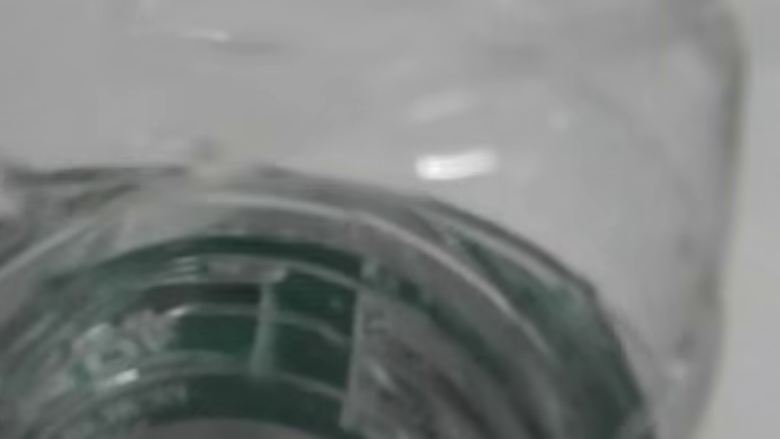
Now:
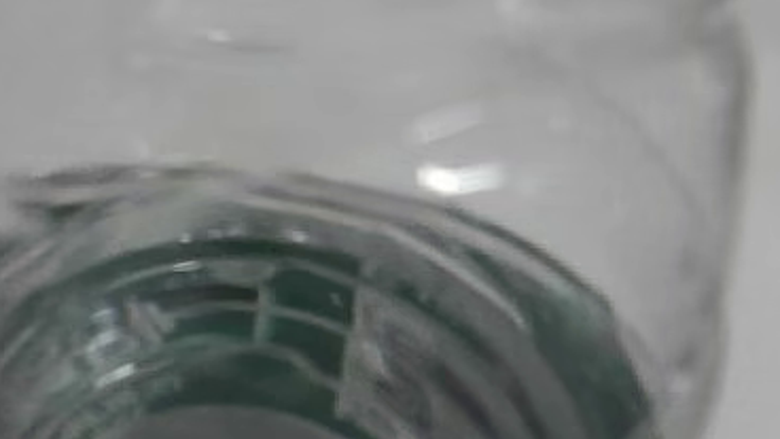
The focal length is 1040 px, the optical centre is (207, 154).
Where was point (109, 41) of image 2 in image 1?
[122, 43]
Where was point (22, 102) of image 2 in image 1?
[35, 104]
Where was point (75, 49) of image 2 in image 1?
[88, 51]
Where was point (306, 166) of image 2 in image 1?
[319, 170]
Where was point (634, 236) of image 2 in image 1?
[648, 244]
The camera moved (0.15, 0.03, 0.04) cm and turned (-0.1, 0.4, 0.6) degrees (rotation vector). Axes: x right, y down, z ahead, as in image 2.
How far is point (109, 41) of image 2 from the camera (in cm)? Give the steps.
Match in image 1: (122, 43)
Lens distortion: small
Without the rotation = (122, 43) rotated by (0.1, -0.4, -0.6) degrees = (114, 42)
Parallax in x = 114 - 109 = 5 px, too small to triangulate
Depth by eye ≈ 32.9 cm
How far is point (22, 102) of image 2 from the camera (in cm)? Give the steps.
Match in image 1: (35, 104)
Lens distortion: small
Without the rotation = (35, 104) rotated by (0.1, -0.4, -0.6) degrees = (27, 104)
Parallax in x = 27 - 22 = 5 px, too small to triangulate
Depth by eye ≈ 29.5 cm
